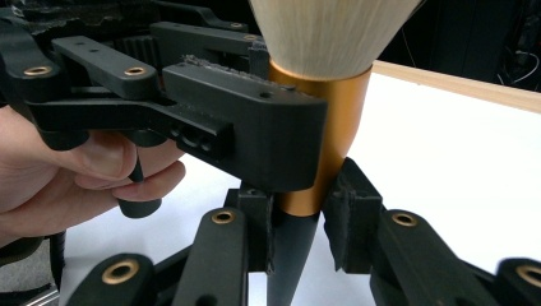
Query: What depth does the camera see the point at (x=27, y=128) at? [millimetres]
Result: Depth: 104 millimetres.
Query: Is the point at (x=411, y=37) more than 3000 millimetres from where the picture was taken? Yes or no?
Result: No
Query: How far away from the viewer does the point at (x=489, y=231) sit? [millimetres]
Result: It's about 208 millimetres away.
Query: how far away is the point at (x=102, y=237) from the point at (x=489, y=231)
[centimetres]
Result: About 35 centimetres, straight-line.
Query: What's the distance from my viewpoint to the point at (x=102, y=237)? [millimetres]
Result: 286 millimetres, roughly.
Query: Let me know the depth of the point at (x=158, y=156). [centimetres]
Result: I'd estimate 15 centimetres.
